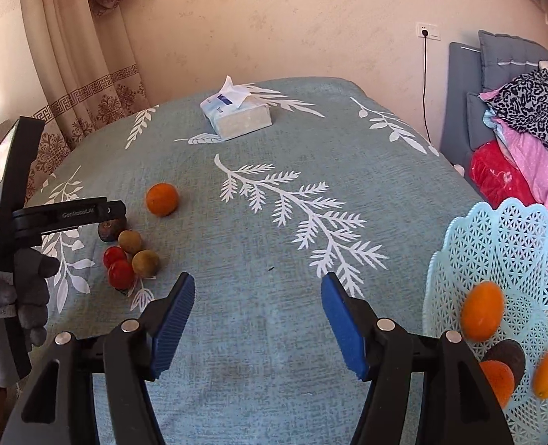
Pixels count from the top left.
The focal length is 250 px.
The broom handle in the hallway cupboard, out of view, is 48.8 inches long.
Would you say the point at <312, 123> is behind the point at <347, 15>, depth-wise, from the camera's view? Answer: no
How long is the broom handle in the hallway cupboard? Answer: The broom handle is 48.8 inches long.
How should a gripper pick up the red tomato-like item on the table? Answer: Gently, without squeezing hard
Which lies at a shorter distance from the camera: the table near <258, 209> or the point at <167, 66>? Answer: the table near <258, 209>
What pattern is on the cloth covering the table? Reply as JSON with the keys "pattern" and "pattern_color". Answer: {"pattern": "leafy branches", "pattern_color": "white"}
Identify the one closer to the camera: the point at <197, 29> or the point at <302, 380>. Answer: the point at <302, 380>
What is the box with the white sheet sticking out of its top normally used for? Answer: It is normally used to hold and dispense tissues.
